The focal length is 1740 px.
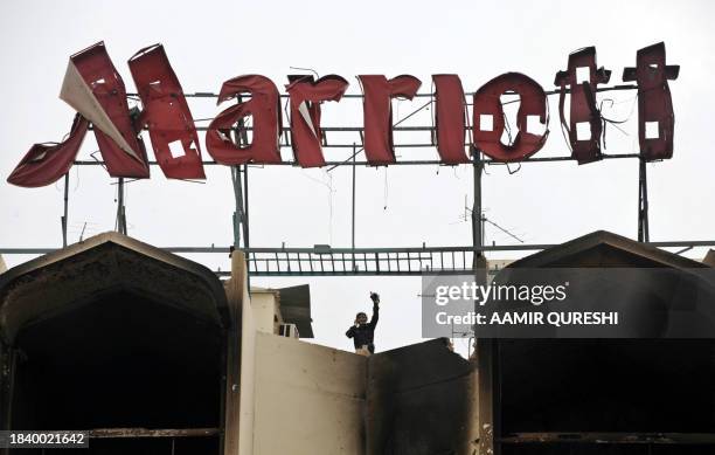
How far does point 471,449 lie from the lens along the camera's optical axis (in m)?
30.0

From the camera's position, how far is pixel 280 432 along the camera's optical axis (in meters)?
29.3

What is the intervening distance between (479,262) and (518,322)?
1183 mm

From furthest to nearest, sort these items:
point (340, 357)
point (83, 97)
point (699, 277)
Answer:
point (83, 97)
point (340, 357)
point (699, 277)

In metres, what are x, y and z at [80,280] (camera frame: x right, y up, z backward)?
(-4.39, -0.83, -27.53)

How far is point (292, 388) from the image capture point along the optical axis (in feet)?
97.7

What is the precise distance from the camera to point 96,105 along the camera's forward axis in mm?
38438

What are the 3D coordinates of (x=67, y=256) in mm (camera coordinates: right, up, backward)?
(-4449, -448, -26672)

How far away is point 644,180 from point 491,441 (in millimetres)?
13121

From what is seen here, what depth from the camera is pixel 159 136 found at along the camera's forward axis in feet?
128

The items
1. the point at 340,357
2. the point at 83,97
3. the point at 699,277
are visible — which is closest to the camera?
the point at 699,277

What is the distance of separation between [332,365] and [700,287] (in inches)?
293

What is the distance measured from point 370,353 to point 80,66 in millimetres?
10819

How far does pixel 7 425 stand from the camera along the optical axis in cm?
2700

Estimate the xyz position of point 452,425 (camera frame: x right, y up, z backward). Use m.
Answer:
(1.69, -3.50, -30.83)

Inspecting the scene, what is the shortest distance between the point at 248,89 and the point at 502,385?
12158 millimetres

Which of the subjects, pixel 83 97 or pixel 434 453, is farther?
pixel 83 97

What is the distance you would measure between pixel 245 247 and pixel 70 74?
562 centimetres

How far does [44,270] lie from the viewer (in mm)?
26859

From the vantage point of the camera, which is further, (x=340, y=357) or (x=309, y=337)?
(x=309, y=337)

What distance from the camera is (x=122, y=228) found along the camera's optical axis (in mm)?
36812

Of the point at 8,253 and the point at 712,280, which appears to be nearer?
the point at 712,280

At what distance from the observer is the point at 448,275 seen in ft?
119
